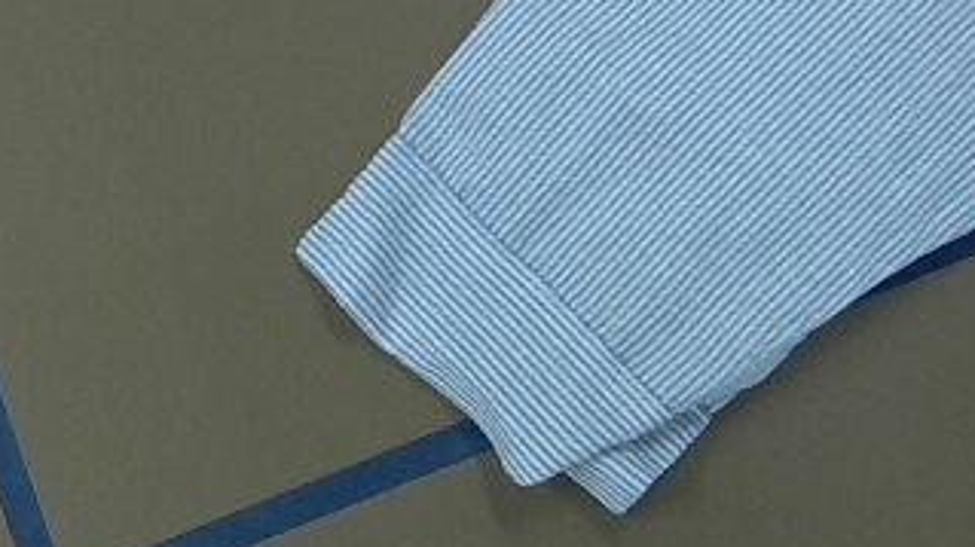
<question>Do you know how wide the cuff located at <401, 252> is?
(1) 1.0 cm (2) 2.0 cm (3) 4.0 cm</question>
<answer>(3) 4.0 cm</answer>
<question>longest dimension the cuff located at <401, 252>
(1) 4.5 cm (2) 9.8 cm</question>
<answer>(2) 9.8 cm</answer>
<question>Tell me the distance between the camera and the cuff located at <401, 252>.
(1) 39.1 cm (2) 21.8 cm</question>
<answer>(1) 39.1 cm</answer>
